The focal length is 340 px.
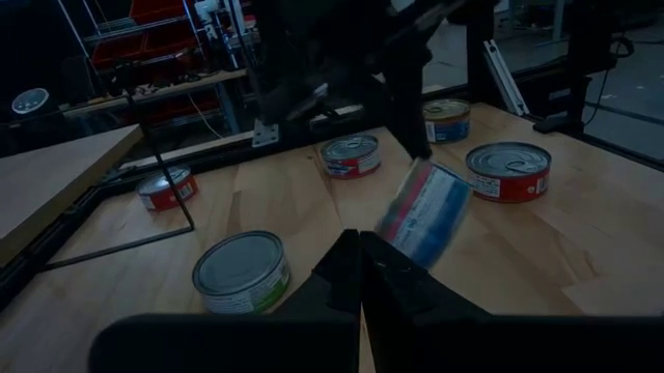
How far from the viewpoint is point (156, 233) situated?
1.459ft

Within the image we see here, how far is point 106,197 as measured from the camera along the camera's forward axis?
0.59m

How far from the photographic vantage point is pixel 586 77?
652 millimetres

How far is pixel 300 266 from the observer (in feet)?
1.08

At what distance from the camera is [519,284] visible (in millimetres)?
259

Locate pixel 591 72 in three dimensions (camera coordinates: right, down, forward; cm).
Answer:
(50.4, -23.0, 65.0)

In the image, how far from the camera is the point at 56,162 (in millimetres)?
290

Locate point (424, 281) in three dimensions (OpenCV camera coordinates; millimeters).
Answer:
(19, 19, 71)

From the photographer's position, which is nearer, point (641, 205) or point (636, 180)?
point (641, 205)

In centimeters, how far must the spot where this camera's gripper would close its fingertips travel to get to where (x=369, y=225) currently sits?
25.9

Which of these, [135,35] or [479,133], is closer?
[479,133]

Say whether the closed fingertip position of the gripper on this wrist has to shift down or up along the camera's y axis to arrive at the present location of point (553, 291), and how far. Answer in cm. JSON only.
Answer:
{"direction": "down", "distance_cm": 5.7}

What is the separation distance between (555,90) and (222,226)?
0.66m

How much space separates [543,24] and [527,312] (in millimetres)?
5007

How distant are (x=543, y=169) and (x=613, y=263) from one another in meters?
0.11

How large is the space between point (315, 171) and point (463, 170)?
21.0 cm

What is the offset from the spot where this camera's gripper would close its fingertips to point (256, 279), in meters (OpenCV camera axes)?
(-0.075, 0.056, 0.171)

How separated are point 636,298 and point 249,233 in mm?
315

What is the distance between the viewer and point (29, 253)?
1.409ft

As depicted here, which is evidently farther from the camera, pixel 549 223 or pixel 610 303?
pixel 549 223

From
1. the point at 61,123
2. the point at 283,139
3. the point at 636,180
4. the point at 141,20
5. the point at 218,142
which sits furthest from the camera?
the point at 141,20

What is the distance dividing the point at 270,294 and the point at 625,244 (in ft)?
0.98

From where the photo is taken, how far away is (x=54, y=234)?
466 mm

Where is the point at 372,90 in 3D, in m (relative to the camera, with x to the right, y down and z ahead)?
(0.027, -0.068, 0.232)

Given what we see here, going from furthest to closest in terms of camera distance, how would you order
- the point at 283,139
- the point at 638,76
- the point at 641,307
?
the point at 638,76
the point at 283,139
the point at 641,307

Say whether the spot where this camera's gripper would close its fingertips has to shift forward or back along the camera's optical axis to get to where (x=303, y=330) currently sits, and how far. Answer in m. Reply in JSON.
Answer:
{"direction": "back", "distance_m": 0.075}

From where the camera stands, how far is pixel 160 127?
3177mm
